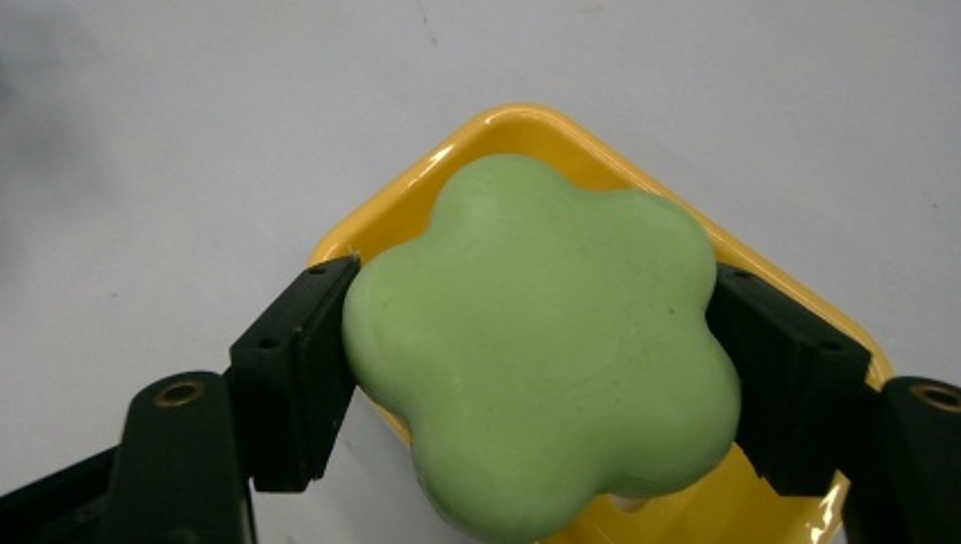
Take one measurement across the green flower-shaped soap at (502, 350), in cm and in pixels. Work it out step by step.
True span ≈ 5.8 cm
Edges: (370, 396), (713, 278)
Span in the image = √((713 - 370)² + (396 - 278)²) = 363 px
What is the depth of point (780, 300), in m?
0.078
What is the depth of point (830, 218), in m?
0.167
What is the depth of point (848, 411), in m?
0.066
